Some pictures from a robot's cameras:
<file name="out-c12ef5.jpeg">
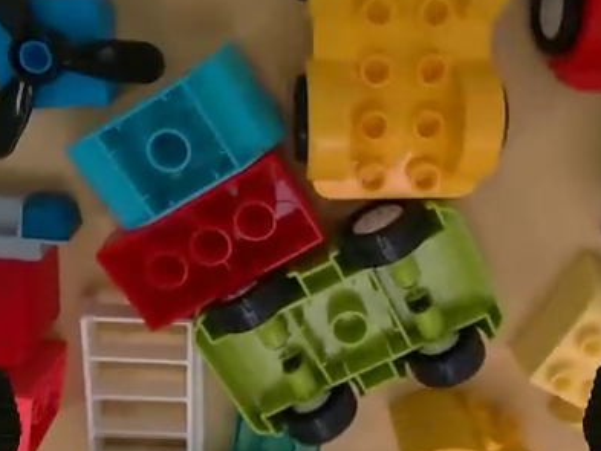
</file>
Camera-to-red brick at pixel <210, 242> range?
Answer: About 18.5 cm
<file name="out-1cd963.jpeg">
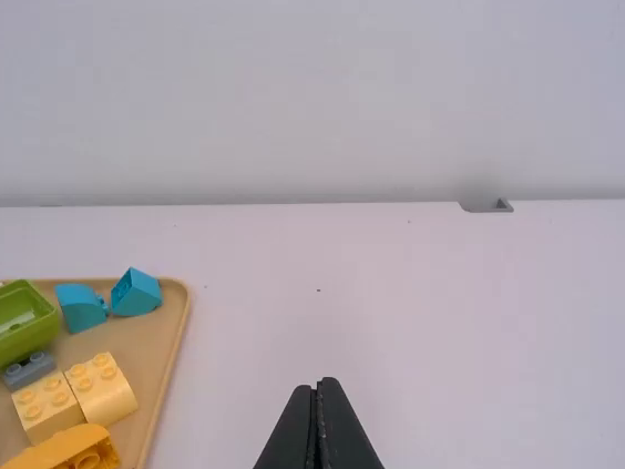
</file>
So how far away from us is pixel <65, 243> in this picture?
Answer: About 48.7 cm
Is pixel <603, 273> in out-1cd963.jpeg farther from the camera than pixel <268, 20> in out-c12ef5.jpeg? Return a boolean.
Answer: True
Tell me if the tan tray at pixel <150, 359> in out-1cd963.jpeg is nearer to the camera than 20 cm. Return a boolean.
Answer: False
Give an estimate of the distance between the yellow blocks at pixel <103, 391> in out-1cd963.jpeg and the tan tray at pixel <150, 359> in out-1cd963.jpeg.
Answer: About 5.2 cm
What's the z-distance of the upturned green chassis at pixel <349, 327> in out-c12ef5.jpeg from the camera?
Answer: About 20.5 cm
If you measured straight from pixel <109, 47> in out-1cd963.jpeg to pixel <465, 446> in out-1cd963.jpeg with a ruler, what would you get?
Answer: About 52.7 cm
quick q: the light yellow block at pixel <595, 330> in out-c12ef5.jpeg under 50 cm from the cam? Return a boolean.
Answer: True
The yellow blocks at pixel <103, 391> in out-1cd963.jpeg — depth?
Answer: About 29.1 cm
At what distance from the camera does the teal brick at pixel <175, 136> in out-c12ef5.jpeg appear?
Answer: About 17.4 cm
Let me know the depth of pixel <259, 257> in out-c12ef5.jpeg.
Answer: About 18.7 cm
